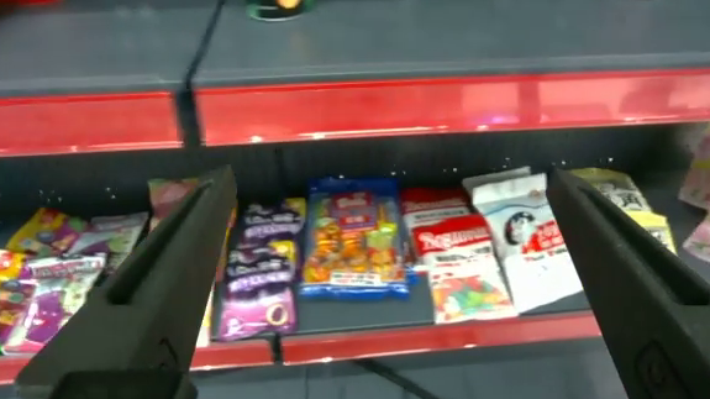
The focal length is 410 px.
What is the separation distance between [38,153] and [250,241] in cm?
39.5

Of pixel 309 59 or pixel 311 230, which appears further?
pixel 311 230

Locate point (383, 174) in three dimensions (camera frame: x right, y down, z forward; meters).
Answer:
(0.053, -0.044, 0.751)

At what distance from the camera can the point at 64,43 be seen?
0.334 metres

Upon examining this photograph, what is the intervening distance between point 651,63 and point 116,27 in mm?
430

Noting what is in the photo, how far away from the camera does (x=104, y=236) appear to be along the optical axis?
2.282 feet

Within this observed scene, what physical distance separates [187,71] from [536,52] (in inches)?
10.21

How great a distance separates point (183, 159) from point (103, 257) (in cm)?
19.6

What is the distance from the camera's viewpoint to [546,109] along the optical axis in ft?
0.970

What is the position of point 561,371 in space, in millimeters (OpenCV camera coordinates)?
(471, 392, 912)

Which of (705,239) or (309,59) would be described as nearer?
(309,59)

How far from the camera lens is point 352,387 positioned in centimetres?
89.1

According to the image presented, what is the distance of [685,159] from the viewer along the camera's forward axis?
0.784 metres

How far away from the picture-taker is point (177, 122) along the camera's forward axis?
0.965 feet

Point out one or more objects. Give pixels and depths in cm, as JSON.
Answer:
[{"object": "flat foil snack bags", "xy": [353, 242], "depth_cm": 64.6}]

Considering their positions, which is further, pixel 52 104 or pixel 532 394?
pixel 532 394

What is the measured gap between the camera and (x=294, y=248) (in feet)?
2.148

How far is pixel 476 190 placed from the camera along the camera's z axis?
0.676 m
